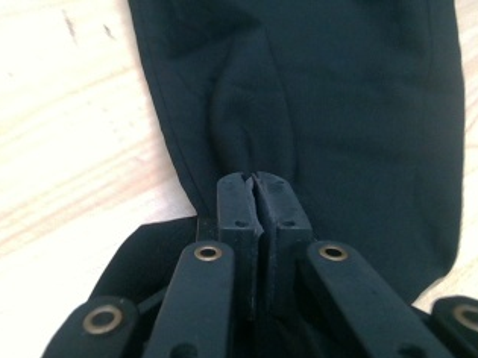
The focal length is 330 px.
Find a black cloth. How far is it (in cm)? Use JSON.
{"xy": [305, 87], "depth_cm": 18.1}
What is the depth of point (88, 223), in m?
0.144
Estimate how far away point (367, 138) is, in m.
0.163
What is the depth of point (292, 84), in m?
0.183
